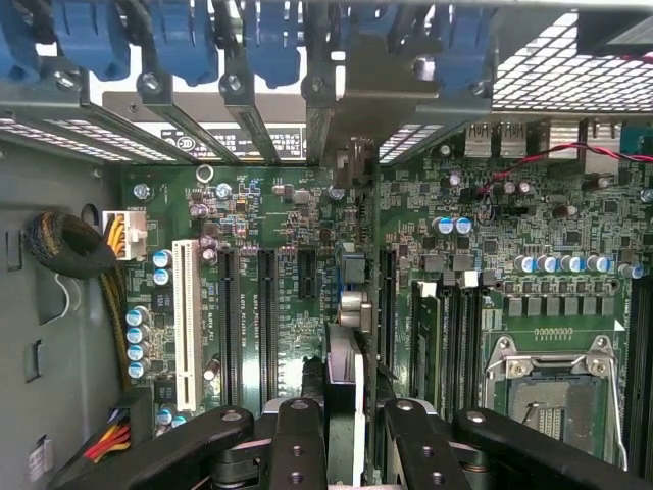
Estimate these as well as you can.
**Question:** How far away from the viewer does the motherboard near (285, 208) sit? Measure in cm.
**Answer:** The camera is 21.0 cm from the motherboard near (285, 208).

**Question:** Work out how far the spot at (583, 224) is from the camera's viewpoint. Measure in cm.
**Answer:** Roughly 21.7 cm from the viewpoint.

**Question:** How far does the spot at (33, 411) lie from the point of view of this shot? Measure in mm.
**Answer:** It's 151 mm away.

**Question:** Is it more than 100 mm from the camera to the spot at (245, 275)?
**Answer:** Yes.

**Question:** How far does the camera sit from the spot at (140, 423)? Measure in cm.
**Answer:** Roughly 19.7 cm from the viewpoint.

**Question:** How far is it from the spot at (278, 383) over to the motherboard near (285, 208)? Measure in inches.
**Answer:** roughly 3.7 in

